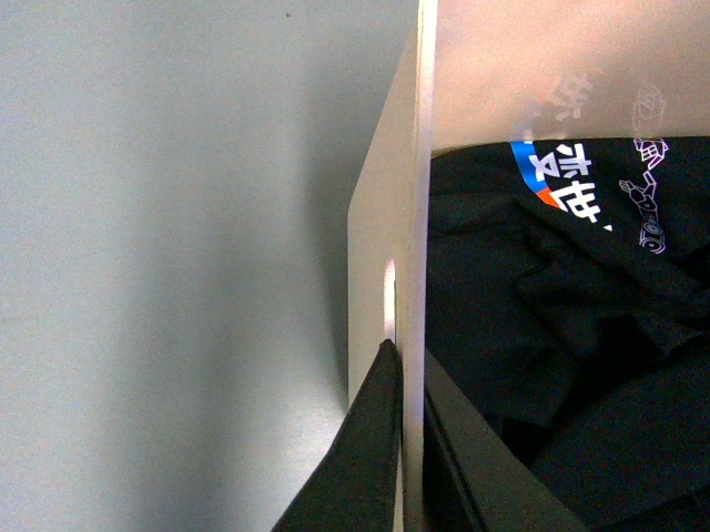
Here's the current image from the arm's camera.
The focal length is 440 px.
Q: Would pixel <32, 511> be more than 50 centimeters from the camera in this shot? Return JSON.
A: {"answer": false}
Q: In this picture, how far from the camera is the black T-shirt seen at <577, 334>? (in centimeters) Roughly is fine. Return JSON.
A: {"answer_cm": 26}
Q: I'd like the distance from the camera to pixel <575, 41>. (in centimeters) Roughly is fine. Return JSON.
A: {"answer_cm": 18}
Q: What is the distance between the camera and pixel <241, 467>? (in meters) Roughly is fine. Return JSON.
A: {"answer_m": 0.32}
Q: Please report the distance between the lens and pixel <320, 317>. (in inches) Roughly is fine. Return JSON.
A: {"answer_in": 13}
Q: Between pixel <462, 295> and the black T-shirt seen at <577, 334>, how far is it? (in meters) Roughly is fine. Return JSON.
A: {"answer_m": 0.07}
